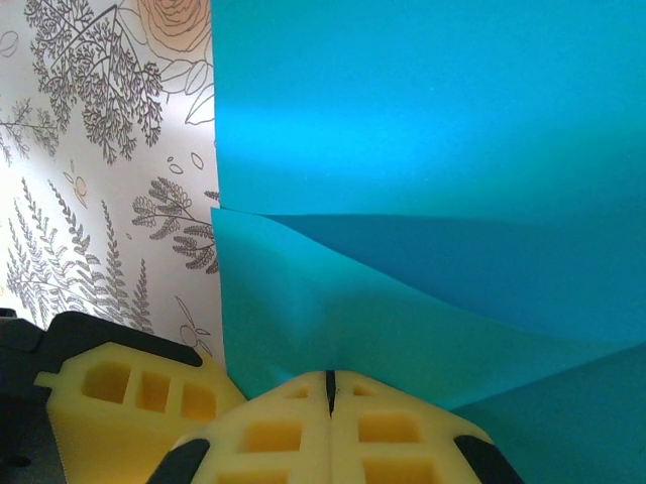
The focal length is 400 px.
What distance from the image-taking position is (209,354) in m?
0.124

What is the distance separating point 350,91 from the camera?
7.4cm

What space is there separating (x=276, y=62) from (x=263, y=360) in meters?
0.075

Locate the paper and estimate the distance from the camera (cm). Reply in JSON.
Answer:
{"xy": [423, 131], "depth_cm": 6.8}

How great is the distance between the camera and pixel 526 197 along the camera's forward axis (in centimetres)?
6.0

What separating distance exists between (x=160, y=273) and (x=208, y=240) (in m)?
0.030

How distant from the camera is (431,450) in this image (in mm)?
59

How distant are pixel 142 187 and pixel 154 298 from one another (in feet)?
0.127

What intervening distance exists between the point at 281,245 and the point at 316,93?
35 mm

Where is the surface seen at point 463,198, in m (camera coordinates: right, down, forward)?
(0.023, -0.007, 0.066)

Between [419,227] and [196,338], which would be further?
[196,338]

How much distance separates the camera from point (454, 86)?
63 millimetres

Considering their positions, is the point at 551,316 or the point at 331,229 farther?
the point at 331,229

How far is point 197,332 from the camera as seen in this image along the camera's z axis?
0.410ft

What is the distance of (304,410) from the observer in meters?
0.071

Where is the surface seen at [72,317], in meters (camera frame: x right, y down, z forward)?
(-0.065, 0.019, 0.100)

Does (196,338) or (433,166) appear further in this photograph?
(196,338)

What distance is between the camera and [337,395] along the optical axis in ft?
0.251
